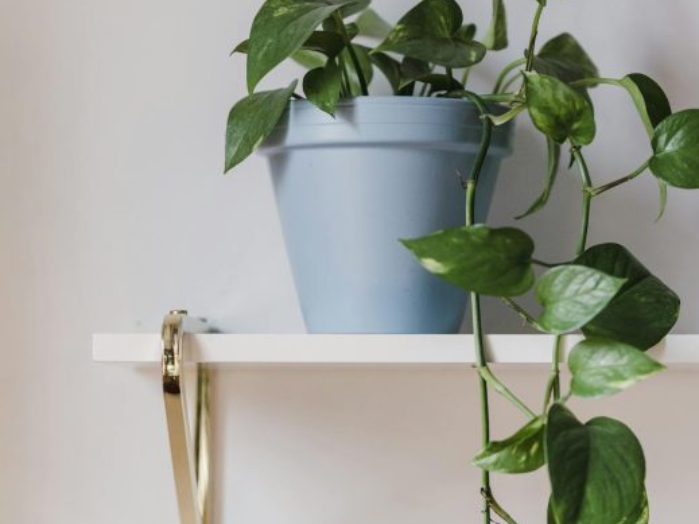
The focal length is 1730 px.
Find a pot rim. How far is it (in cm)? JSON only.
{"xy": [385, 125], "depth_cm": 107.5}
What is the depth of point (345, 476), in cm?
125.7
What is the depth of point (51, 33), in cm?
122.6
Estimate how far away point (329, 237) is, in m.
1.104
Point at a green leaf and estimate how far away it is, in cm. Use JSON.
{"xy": [591, 476], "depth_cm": 98.2}
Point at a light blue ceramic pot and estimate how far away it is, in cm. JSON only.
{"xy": [376, 206], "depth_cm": 108.9}
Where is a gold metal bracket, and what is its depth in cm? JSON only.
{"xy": [189, 439], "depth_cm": 119.4}
